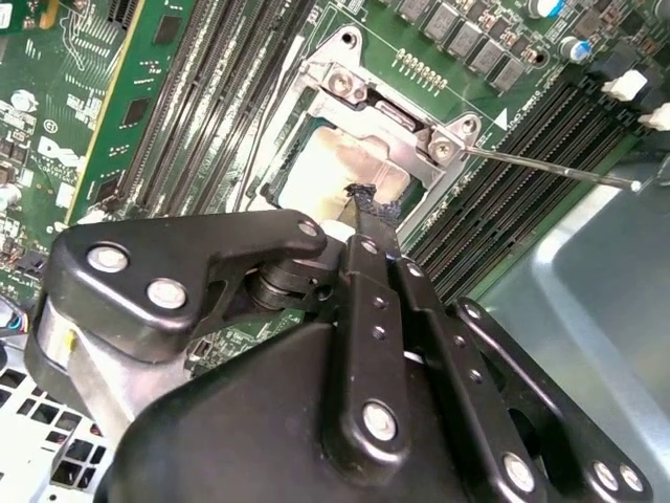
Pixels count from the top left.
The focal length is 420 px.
Question: which is nearer, the surface at x=564, y=457 or the surface at x=196, y=56
Answer: The nearer one is the surface at x=564, y=457.

Question: The surface at x=654, y=170 further away than the surface at x=582, y=473?
Answer: Yep.

Question: is the surface at x=302, y=392 further away than 4 inches from cam
Answer: Nope.

Question: How far from the camera would you say the surface at x=160, y=367 is?
Answer: Approximately 2.8 inches.

Question: Does the surface at x=431, y=183 lie beyond 4 inches of the camera?
Answer: Yep.

Question: What's the distance between the surface at x=160, y=367 and the surface at x=196, y=56?
Answer: Estimated: 4.6 inches.

Question: If you measured straight from the surface at x=654, y=170 to the surface at x=431, y=183 with a ruler, what would you get?
Answer: About 3.3 inches.

